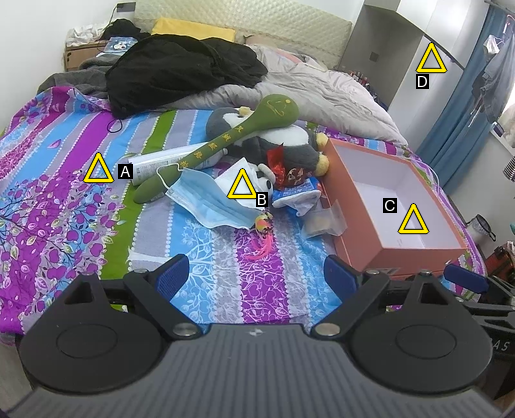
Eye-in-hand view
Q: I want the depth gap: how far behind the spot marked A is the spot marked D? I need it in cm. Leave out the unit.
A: 93.3
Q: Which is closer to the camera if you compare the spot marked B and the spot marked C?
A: spot marked B
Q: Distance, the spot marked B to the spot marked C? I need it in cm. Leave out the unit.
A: 51.2
